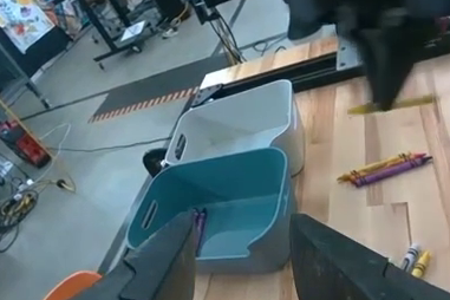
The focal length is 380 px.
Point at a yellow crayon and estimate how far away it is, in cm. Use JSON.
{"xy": [422, 261], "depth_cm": 36.2}
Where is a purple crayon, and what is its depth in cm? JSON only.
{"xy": [390, 171], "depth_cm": 45.7}
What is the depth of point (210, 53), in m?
3.310
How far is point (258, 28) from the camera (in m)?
3.220
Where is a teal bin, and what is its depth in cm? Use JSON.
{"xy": [235, 184], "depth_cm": 53.0}
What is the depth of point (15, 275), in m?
2.253
